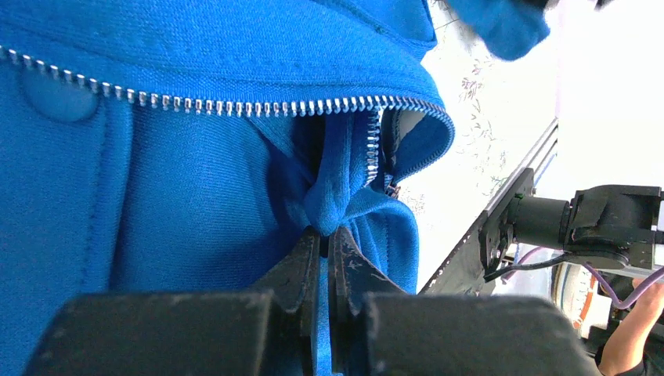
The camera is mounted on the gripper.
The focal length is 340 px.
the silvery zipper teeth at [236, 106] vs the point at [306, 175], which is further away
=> point at [306, 175]
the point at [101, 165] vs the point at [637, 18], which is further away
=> point at [637, 18]
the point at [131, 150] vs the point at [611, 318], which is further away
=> point at [611, 318]
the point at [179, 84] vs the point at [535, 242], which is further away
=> point at [535, 242]
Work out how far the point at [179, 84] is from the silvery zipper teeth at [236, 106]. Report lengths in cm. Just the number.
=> 1.5
